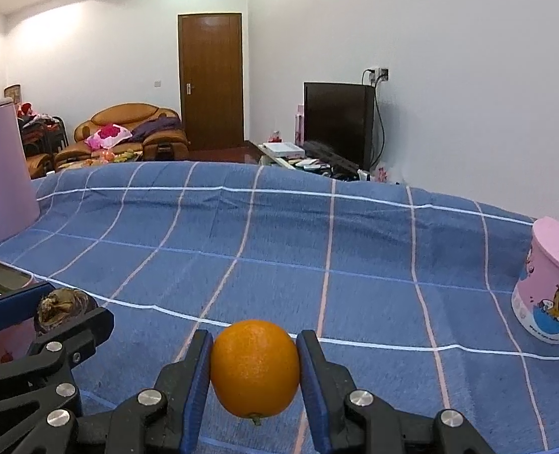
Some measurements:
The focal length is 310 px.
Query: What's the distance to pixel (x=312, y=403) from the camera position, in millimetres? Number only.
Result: 79
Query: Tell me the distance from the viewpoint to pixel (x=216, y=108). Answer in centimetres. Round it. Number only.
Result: 406
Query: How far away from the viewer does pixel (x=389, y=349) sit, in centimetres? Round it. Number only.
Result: 20
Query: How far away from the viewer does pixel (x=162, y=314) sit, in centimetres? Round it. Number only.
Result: 22
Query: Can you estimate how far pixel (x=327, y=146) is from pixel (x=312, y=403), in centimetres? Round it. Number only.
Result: 185
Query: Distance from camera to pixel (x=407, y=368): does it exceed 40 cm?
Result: No
